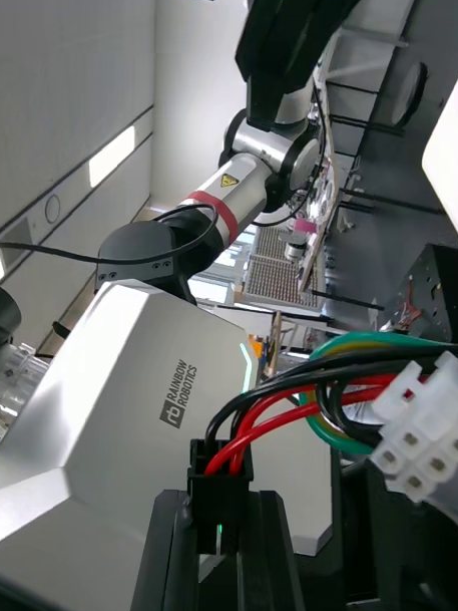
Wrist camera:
Question: What's the camera depth reading for the point at <304, 314>?
Answer: 4.08 m

Question: I need to know: is the point at <188, 9> over 9.8 m from the camera? (Y/N)
Answer: N

Question: Identify whichever of the point at <164, 331> and the point at <312, 244> lies farther from the camera.
Answer: the point at <312, 244>

Question: Of the two, the point at <13, 223> and the point at <97, 206>, which is closest to the camera?
Answer: the point at <13, 223>

Question: In this picture, how far from the camera is the point at <186, 85>?
Answer: 4.64 m

